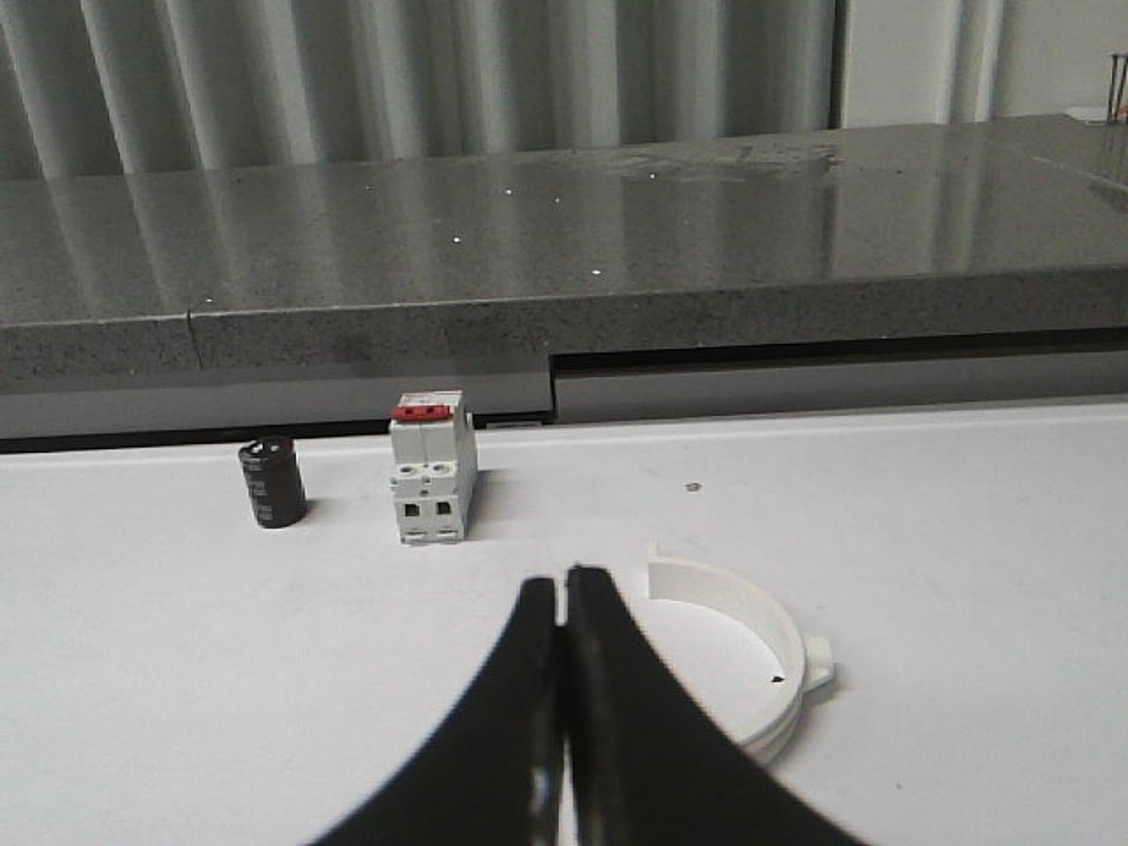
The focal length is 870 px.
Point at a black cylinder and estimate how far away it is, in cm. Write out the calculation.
Pixel: (268, 459)
Opposite edges: (263, 440), (285, 525)
Span in the image = sqrt((285 - 263)^2 + (525 - 440)^2) = 88 px
Real span ≈ 5.2 cm
Distance = focal length * real span / span in the image = 870 * 5.2 / 88 = 51.4 cm
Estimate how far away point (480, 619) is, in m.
0.418
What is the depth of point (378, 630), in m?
0.416
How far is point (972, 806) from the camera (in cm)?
30.7
